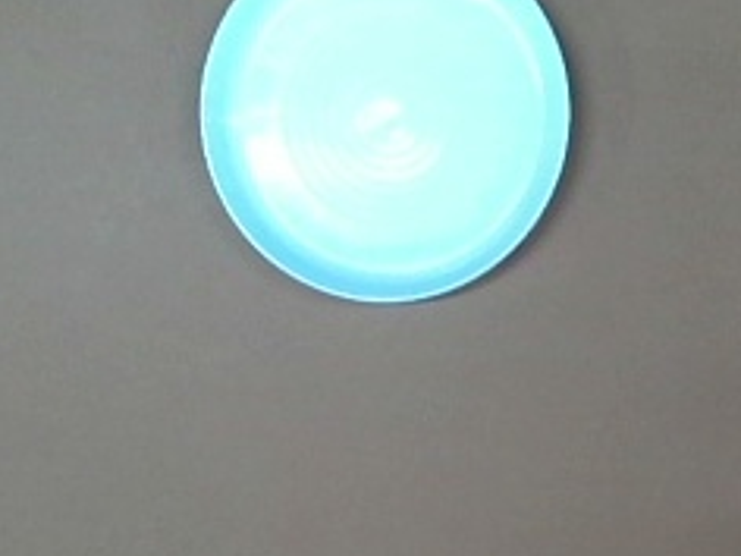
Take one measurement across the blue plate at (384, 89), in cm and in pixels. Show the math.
True span: about 18.3 cm
Opposite edges: (202, 111), (569, 111)
Span in pixels = 569 - 202 = 367 px
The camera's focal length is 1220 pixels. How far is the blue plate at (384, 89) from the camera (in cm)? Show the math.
Depth = focal length * true span / span in pixels = 1220 * 18.3 / 367 = 60.8 cm
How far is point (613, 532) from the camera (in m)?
0.642
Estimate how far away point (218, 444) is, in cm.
64.8
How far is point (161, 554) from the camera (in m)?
0.658
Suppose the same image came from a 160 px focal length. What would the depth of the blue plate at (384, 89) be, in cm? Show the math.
Depth = focal length * true span / span in pixels = 160 * 18.3 / 367 = 8.0 cm
